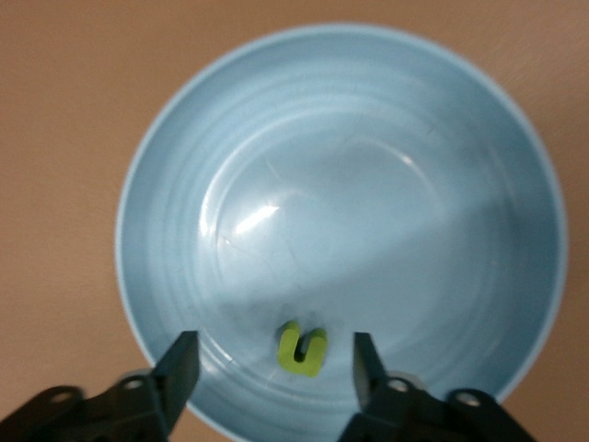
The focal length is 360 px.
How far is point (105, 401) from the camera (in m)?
0.110
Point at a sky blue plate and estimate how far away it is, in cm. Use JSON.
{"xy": [368, 184], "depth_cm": 17.6}
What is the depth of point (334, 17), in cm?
17.5
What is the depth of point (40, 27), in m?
0.186
